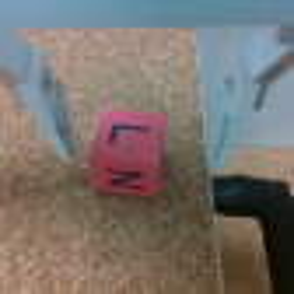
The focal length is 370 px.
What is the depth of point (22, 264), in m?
0.185
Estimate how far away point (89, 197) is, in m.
0.208
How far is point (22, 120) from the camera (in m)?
0.244
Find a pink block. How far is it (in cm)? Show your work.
Location: (127, 152)
Opposite edges: (127, 110), (127, 190)
Apparent span = 190 - 110 = 80 px
True span: about 4.3 cm
Depth = focal length * true span / apparent span = 370 * 4.3 / 80 = 19.9 cm
